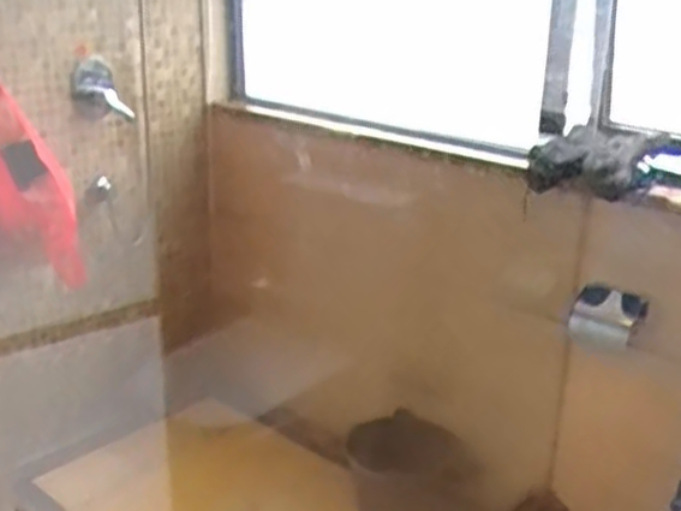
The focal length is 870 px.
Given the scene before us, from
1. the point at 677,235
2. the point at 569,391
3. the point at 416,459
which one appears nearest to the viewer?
the point at 677,235

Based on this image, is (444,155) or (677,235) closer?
(677,235)

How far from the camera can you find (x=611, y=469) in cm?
146.6

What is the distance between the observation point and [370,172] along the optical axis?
1.695 meters

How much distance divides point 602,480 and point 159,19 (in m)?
1.112

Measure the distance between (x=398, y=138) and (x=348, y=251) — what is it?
0.958 ft

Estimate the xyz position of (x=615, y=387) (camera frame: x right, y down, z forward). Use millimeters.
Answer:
(444, 214, 1414)

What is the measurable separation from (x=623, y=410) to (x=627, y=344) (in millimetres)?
128

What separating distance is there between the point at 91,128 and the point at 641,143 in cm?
93.9

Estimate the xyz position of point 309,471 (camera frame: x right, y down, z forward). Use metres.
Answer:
(-0.058, 0.401, 1.611)

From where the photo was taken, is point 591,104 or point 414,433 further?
point 414,433

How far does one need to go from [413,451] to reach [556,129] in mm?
641

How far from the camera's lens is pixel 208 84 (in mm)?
1672

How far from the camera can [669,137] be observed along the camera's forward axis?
1.364 m

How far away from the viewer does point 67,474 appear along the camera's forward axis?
5.794ft

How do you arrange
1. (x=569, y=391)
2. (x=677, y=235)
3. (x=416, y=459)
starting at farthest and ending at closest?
1. (x=416, y=459)
2. (x=569, y=391)
3. (x=677, y=235)

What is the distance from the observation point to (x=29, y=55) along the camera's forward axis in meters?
1.417

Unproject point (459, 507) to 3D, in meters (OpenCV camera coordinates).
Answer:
(0.220, 0.468, 1.616)

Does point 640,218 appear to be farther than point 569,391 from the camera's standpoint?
No

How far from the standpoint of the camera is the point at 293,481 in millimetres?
1603

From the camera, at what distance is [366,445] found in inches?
64.15

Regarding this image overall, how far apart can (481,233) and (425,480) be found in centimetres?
49.8

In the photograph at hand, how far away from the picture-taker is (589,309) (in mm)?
1499
